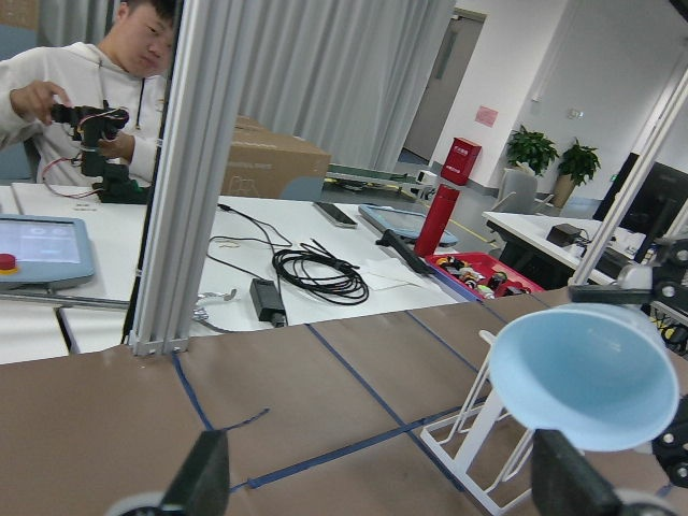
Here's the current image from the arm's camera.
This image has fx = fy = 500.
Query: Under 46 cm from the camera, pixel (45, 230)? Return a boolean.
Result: false
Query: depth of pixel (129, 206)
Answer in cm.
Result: 114.8 cm
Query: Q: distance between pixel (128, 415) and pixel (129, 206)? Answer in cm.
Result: 73.0 cm
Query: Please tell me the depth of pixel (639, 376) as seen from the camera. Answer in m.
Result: 0.325 m
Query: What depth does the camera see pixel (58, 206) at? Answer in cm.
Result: 104.5 cm
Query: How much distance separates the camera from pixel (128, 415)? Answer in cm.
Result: 53.2 cm
